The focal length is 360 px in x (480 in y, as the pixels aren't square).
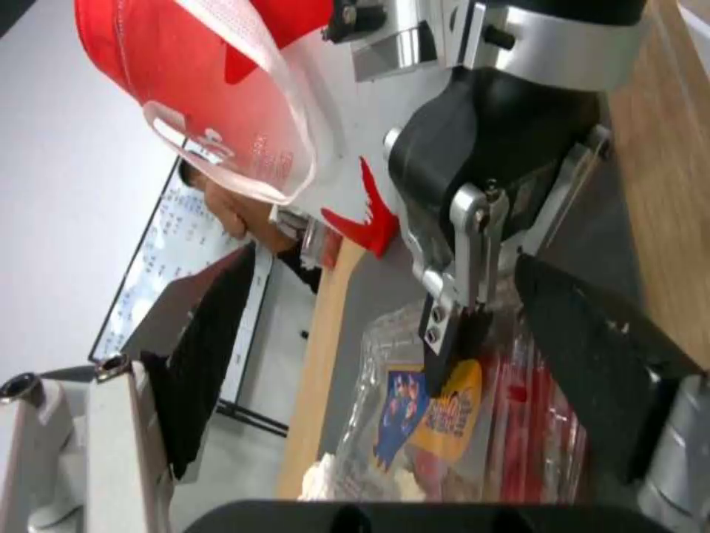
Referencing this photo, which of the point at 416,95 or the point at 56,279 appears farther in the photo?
the point at 56,279

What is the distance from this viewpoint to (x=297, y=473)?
527 millimetres

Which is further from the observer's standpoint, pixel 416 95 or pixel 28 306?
pixel 28 306

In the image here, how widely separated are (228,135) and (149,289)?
278.2cm

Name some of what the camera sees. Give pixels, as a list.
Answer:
- tray (414, 414)

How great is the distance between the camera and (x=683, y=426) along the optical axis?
0.069 m

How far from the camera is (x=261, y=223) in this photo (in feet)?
8.201

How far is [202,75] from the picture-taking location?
249mm

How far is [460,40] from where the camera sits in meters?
0.098

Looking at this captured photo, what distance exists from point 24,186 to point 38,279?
23.33 inches

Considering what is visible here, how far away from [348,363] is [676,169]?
345 millimetres

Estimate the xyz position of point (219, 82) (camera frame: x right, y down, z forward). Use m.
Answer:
(-0.095, -0.099, 0.254)

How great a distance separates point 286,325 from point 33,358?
1762 mm

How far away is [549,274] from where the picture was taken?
0.350 feet

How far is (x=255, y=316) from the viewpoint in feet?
9.756

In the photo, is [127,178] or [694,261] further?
[127,178]

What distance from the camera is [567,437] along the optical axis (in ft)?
0.451

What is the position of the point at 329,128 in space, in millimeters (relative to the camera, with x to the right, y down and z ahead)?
(-19, -83, 283)
